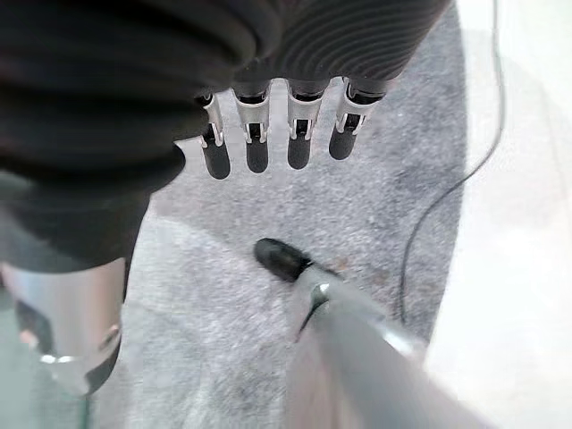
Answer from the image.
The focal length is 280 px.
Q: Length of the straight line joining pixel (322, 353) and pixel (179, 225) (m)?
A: Straight line: 0.516 meters.
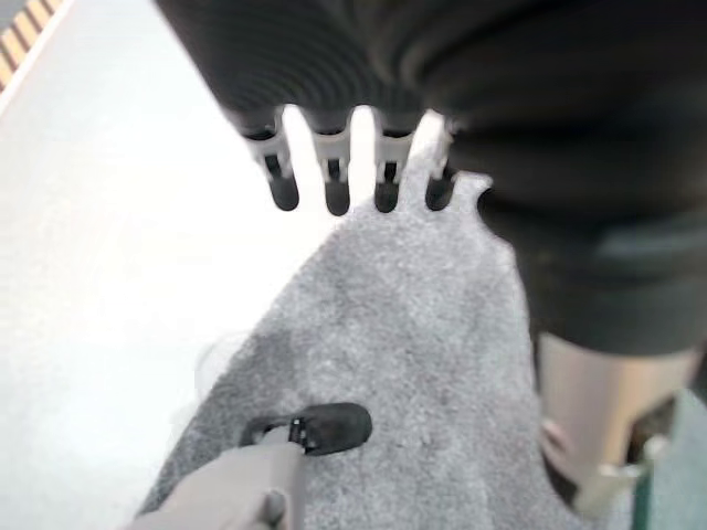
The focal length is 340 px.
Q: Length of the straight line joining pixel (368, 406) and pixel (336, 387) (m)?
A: Straight line: 0.062 meters.
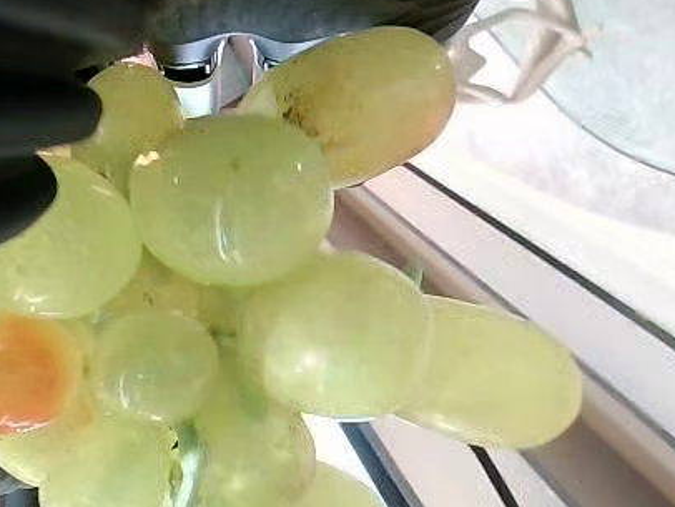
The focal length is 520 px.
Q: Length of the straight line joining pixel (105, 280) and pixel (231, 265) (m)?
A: Straight line: 0.026 meters.
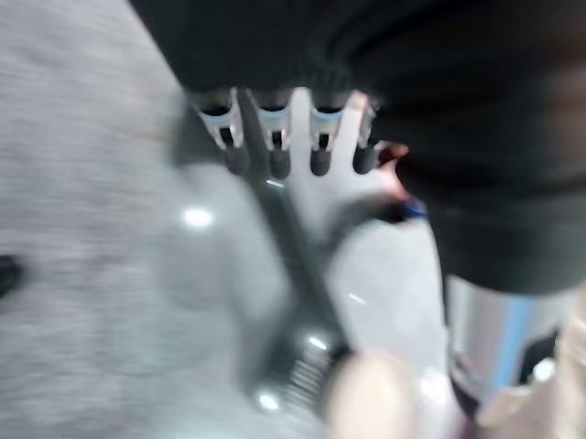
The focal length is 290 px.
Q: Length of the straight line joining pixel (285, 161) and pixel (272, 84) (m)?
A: Straight line: 0.098 meters.
